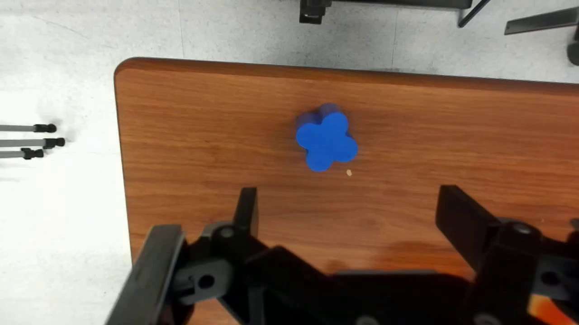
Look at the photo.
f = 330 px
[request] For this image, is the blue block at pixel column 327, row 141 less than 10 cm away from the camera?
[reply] no
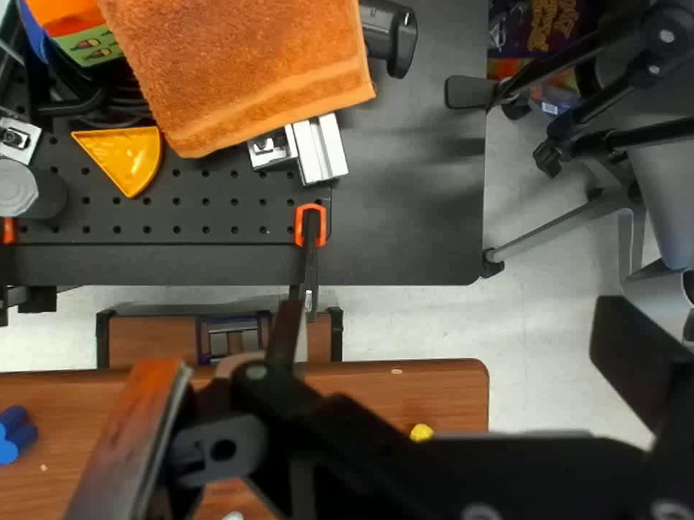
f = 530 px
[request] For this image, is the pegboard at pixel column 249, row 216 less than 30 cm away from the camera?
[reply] no
